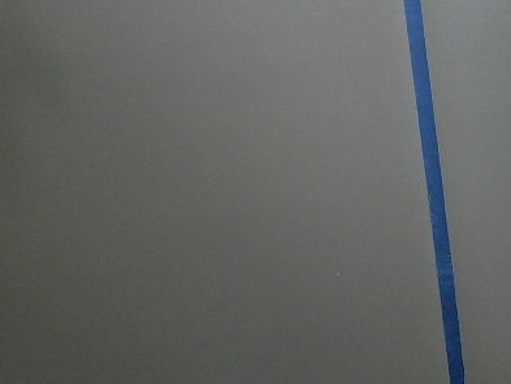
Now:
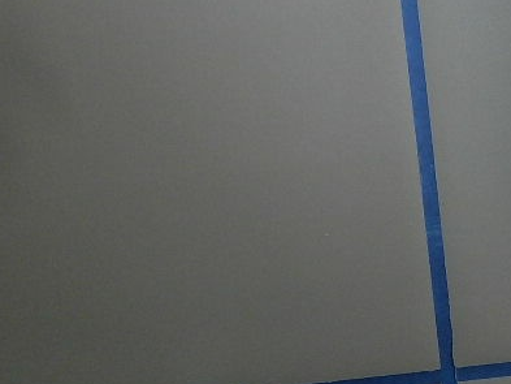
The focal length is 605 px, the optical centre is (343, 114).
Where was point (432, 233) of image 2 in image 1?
[443, 272]
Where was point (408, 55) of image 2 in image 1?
[417, 96]
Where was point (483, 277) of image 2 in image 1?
[494, 315]
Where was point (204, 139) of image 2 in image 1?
[216, 181]
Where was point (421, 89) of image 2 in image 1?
[431, 129]
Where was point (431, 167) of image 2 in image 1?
[441, 206]
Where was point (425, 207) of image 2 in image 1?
[436, 246]
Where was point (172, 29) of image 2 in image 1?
[183, 73]
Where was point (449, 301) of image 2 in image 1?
[460, 339]
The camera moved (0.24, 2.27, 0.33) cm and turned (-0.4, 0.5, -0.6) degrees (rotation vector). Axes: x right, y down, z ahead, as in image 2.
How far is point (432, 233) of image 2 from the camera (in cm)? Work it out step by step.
Match in image 1: (443, 272)
Lens distortion: small
Without the rotation = (443, 272) rotated by (0.4, -0.5, 0.6) degrees = (436, 268)
Disparity in y = 268 - 233 = 35 px
Pixels from centre = 268 - 114 = 154 px
Depth = (focal length * move down - pixels from centre * move ahead) / disparity = (605 * 2.27 - 154 * 0.33) / 35 = (1373.35 - 50.82) / 35 = 1322.53 / 35 = 37.8 cm
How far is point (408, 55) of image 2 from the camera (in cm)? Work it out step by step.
Match in image 1: (417, 96)
Lens distortion: small
Without the rotation = (417, 96) rotated by (0.4, -0.5, 0.6) degrees = (412, 93)
Disparity in y = 93 - 55 = 38 px
Pixels from centre = 93 - 114 = -21 px
Depth = (focal length * move down - pixels from centre * move ahead) / disparity = (605 * 2.27 - (-21) * 0.33) / 38 = (1373.35 - (-6.93)) / 38 = 1380.28 / 38 = 36.3 cm
